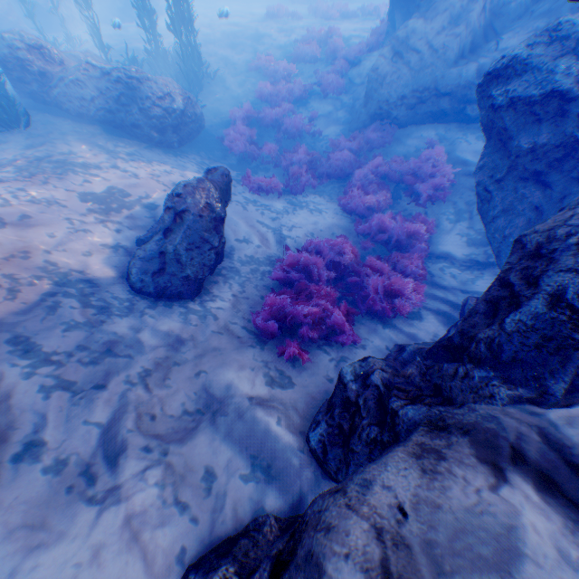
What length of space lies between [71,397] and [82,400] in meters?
0.11

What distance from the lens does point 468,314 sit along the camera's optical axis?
3527 millimetres

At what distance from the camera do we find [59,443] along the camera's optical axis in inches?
106

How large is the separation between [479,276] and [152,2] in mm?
30268

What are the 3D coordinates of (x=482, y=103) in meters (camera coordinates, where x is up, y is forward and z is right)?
(3.89, 6.05, 4.04)

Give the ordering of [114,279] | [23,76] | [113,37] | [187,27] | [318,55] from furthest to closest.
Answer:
[113,37] → [318,55] → [187,27] → [23,76] → [114,279]

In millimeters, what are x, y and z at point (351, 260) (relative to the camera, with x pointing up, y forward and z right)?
(678, 6672, 1428)

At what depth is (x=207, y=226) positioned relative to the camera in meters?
5.09

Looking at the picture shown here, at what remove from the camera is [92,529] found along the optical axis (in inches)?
90.7

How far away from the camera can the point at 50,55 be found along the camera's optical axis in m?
9.91

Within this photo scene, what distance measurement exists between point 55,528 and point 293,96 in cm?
1561

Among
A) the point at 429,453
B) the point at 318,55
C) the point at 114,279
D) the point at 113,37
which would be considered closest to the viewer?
the point at 429,453

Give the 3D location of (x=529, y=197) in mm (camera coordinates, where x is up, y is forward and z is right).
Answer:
(1872, 5902, 4897)

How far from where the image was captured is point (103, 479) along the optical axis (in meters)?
2.57

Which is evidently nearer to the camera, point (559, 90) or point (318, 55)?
point (559, 90)

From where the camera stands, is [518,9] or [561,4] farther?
[518,9]

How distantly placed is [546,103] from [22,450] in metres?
8.82

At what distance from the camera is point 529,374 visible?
2.53m

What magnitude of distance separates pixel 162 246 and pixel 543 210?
24.1 ft

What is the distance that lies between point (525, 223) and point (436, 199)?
2.70 metres

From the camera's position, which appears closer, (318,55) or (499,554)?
(499,554)

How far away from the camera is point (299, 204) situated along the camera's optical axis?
9.27 meters

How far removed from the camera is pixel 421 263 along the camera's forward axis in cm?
693
